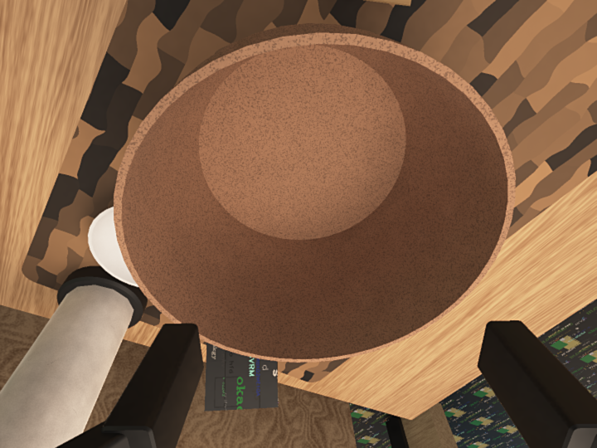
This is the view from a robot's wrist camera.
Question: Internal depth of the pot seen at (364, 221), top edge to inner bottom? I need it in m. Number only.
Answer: 0.13

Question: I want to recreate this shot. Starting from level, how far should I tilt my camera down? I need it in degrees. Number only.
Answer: 55

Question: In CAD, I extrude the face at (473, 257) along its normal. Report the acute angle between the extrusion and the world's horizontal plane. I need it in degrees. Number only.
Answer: 0

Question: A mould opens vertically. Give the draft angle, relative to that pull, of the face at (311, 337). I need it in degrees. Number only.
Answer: 1

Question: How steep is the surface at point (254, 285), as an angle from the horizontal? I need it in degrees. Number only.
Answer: 84

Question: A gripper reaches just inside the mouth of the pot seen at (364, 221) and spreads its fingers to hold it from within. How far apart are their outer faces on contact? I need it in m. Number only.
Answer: 0.22

